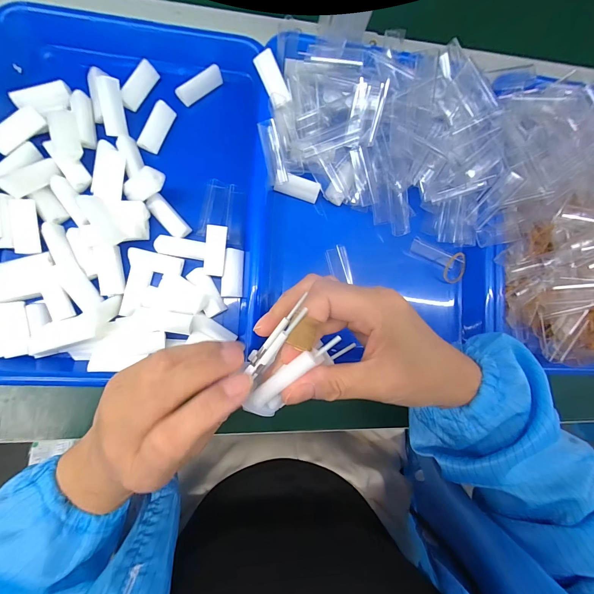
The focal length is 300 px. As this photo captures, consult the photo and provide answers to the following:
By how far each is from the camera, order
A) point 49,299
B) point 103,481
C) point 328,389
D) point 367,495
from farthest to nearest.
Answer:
point 367,495 → point 49,299 → point 103,481 → point 328,389

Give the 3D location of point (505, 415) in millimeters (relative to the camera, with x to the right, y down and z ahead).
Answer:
(134, 76, 193)

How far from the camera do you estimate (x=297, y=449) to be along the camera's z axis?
1.147 feet

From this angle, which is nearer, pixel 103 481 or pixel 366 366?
pixel 366 366

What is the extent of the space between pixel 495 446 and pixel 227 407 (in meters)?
0.190

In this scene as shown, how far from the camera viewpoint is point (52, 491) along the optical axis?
0.663ft

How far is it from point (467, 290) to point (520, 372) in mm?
142

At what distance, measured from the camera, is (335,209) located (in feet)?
1.044

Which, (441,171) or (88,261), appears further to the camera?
(441,171)

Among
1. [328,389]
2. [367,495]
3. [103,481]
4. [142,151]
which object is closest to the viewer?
[328,389]

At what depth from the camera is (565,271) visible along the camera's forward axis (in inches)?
12.65

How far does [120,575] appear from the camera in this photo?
175mm

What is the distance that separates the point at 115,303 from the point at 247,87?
25.2 cm

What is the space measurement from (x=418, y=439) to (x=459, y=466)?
0.053m

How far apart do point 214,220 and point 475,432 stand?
27.5cm

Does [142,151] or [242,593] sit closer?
[242,593]

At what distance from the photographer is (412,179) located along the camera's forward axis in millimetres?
304

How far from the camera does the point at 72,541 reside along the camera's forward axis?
195 millimetres

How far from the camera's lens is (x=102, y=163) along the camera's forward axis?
0.901 feet

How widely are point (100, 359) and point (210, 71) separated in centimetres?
28.6

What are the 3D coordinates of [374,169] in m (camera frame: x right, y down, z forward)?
(0.076, -0.125, 0.295)

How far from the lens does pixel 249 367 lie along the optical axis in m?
0.182

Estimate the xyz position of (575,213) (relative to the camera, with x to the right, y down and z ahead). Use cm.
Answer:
(28.7, -8.6, 30.9)
